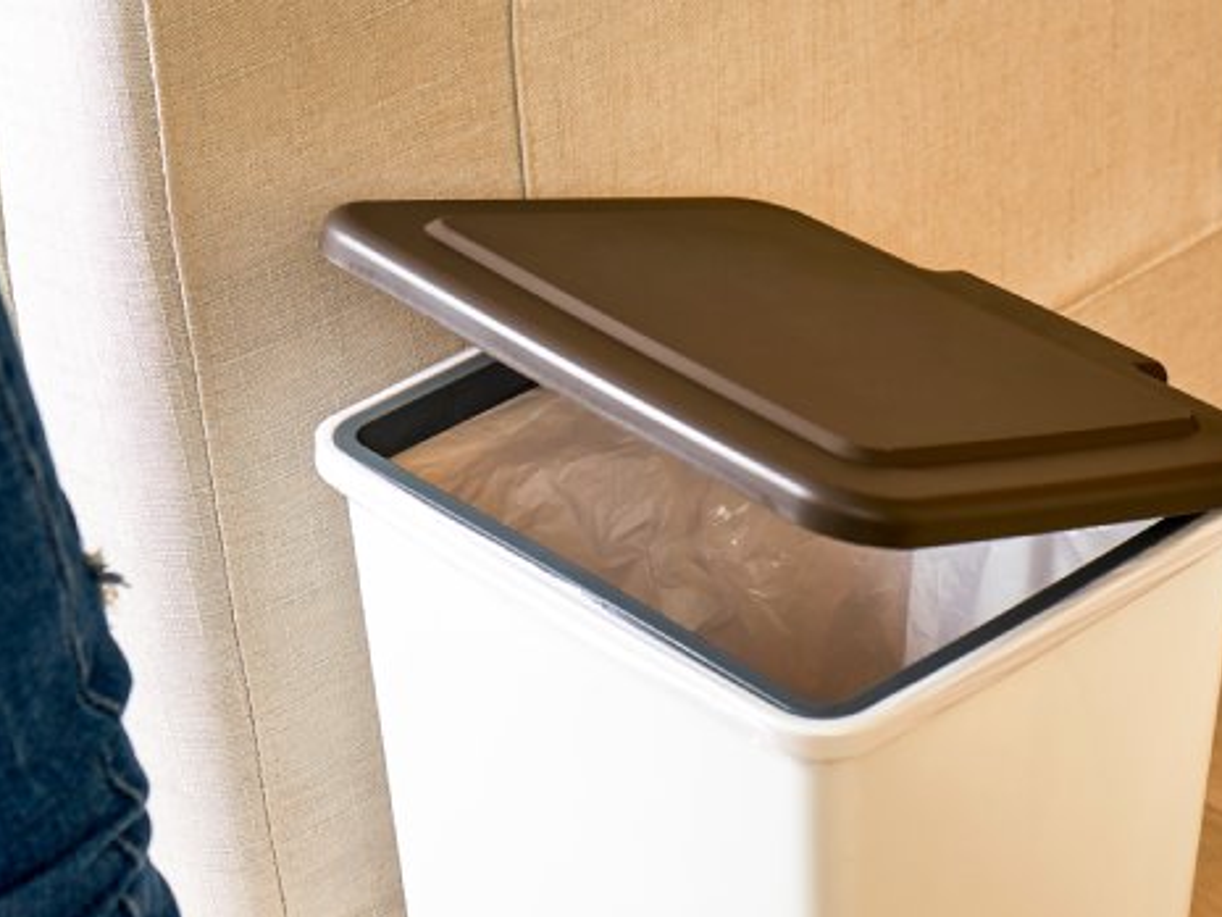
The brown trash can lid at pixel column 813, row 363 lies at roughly 123.1 cm from the camera.
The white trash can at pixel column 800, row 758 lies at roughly 117.4 cm from the camera.
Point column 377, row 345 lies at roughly 135.1 cm from the camera.
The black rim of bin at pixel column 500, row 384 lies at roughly 133.6 cm from the camera.
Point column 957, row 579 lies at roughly 135.4 cm from the camera.
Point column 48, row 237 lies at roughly 130.2 cm from the camera.
